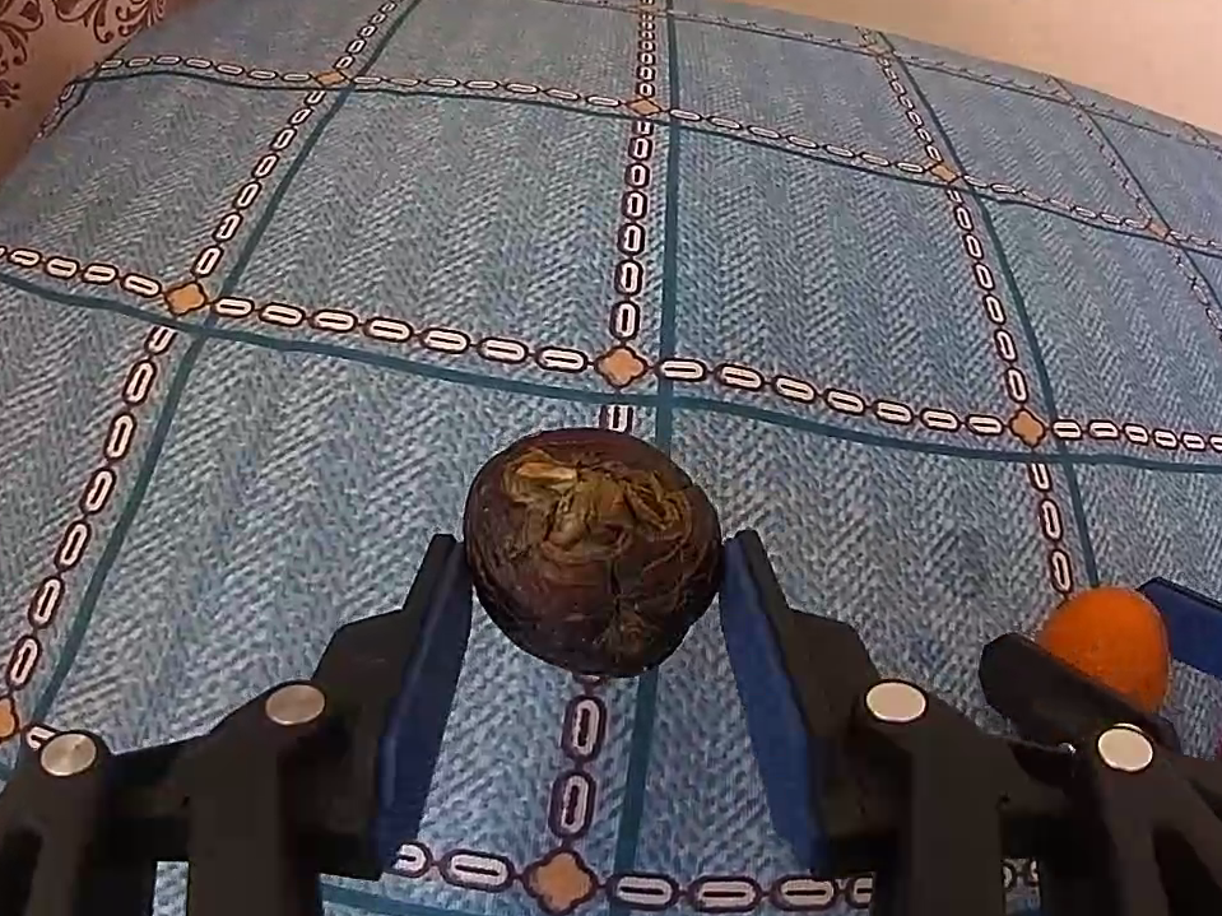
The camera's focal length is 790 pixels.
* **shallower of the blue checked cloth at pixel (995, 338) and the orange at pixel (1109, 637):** the orange
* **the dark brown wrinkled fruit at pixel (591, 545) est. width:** 40 millimetres
